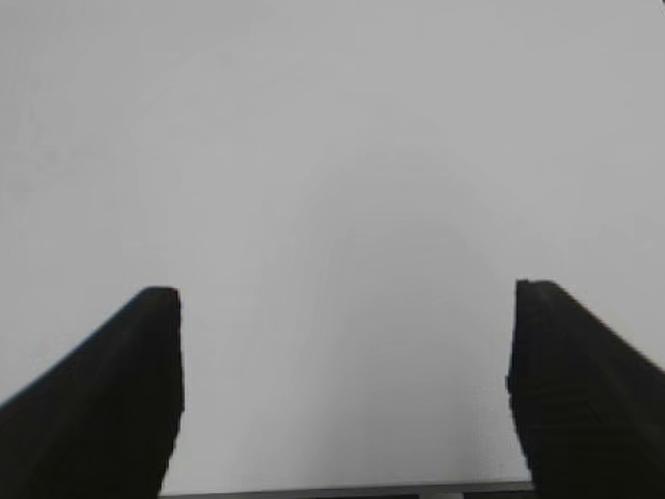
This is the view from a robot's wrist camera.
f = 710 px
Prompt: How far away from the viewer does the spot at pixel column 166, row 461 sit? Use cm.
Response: 11.7 centimeters.

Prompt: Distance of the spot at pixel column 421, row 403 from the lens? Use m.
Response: 0.364 meters.

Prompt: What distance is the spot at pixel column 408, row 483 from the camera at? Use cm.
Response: 34.5 centimeters.

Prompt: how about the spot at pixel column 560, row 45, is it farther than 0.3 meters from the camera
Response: Yep.

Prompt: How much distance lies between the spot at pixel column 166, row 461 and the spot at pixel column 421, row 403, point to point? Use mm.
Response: 260 millimeters.

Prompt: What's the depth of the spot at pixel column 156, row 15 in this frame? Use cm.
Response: 50.5 centimeters.

